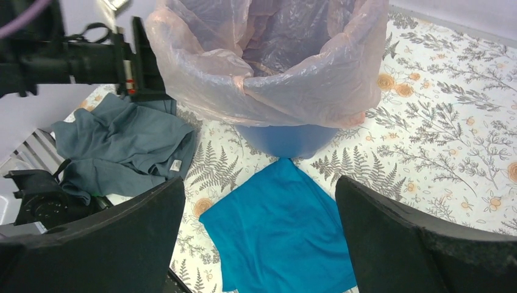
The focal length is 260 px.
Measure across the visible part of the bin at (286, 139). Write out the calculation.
Actual size ≈ 13.9 cm
Edges: (247, 141), (330, 141)
Size in pixels = 330 − 247 = 83 px
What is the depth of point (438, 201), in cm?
41.4
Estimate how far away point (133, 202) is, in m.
0.103
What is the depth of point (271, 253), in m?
0.422
